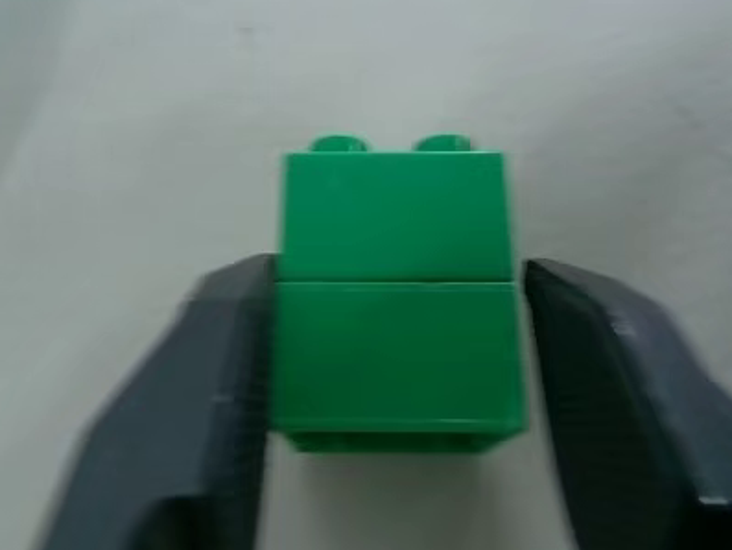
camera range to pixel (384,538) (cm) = 9.9
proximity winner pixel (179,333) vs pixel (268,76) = pixel (179,333)
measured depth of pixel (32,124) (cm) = 15.2
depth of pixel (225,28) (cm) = 16.0
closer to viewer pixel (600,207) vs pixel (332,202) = pixel (332,202)
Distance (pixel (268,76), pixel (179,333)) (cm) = 9.1
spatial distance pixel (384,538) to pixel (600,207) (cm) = 6.9
